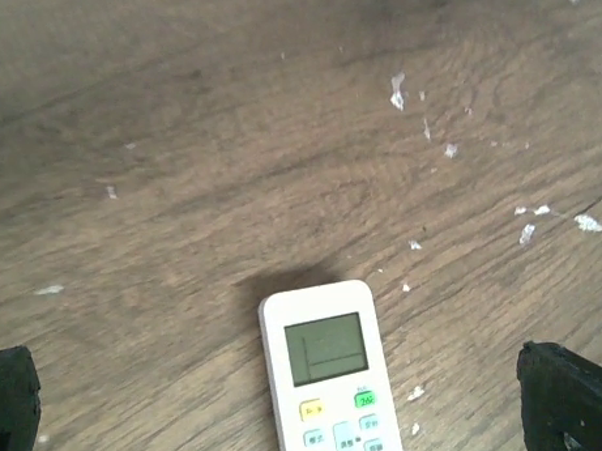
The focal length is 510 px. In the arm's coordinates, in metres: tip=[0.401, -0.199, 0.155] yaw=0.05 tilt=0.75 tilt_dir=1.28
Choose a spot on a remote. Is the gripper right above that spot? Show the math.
Remote: at (341, 450)
Going straight down, the gripper lands at: (178, 349)
Offset right in the image ~ 0.070 m
Offset up in the image ~ -0.043 m
Image right, in the arm's axes = (cos(yaw), sin(yaw)) = (cos(0.05), sin(0.05)) = (0.999, 0.050)
Image up, in the arm's axes = (-sin(yaw), cos(yaw)) = (-0.050, 0.999)
Move = offset right * image right + offset up * image up = 0.070 * (0.999, 0.050) + (-0.043) * (-0.050, 0.999) = (0.072, -0.039) m
Target = tip + move = (0.401, -0.199) + (0.072, -0.039) = (0.473, -0.238) m
Length of the move = sqrt(0.072**2 + (-0.039)**2) = 0.082 m
Lined up (within 0.02 m)? 0.082 >= 0.02, so no
